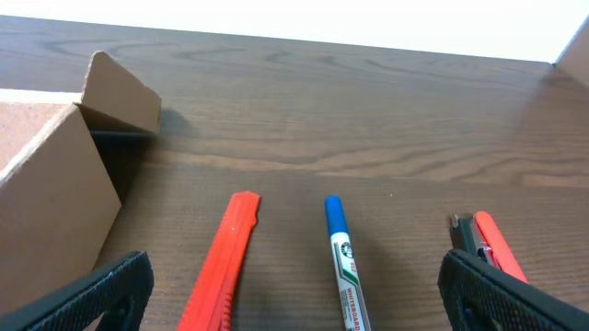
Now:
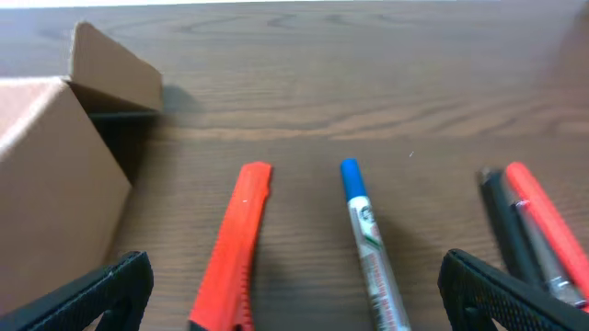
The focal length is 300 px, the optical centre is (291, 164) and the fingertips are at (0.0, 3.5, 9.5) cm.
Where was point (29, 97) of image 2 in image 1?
[41, 116]
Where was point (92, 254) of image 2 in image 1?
[79, 267]
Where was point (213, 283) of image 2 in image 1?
[197, 308]
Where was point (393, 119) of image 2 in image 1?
[376, 160]
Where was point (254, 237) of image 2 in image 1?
[239, 265]
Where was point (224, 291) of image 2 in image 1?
[207, 316]
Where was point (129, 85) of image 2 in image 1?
[132, 109]
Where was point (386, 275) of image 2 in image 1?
[361, 310]
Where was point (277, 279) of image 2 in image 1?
[259, 308]
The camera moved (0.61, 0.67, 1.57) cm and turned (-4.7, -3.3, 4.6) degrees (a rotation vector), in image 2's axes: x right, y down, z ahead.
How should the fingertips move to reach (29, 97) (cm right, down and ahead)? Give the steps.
In image 1: (41, 116)
Lens distortion: small
Without the rotation = (41, 116) rotated by (4.7, 3.3, -4.6) degrees = (62, 112)
Shift in x = 62 - 29 = 33 px
Pixels from centre = 62 - 291 = -229 px
Depth = (focal length × move right - pixels from centre × move ahead) / shift = (300 × 0.61 - (-229) × 1.57) / 33 = (183 - (-359.53)) / 33 = 542.53 / 33 = 16.4 cm
Right of the camera ≈ -14.5 cm
Down from the camera ≈ -3.7 cm
Offset = (right, down, depth) - fingertips = (-14.5, -3.7, 16.4) - (0.0, 3.5, 9.5) = (-14.5, -7.2, 6.9) cm
Between the fingers? no
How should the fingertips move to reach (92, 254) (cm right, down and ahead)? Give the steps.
In image 1: (79, 267)
Lens distortion: small
Without the rotation = (79, 267) rotated by (4.7, 3.3, -4.6) degrees = (116, 252)
Shift in x = 116 - 92 = 24 px
Pixels from centre = 116 - 291 = -175 px
Depth = (focal length × move right - pixels from centre × move ahead) / shift = (300 × 0.61 - (-175) × 1.57) / 24 = (183 - (-274.75)) / 24 = 457.75 / 24 = 19.1 cm
Right of the camera ≈ -12.9 cm
Down from the camera ≈ 5.8 cm
Offset = (right, down, depth) - fingertips = (-12.9, 5.8, 19.1) - (0.0, 3.5, 9.5) = (-12.9, 2.3, 9.6) cm
Between the fingers? no
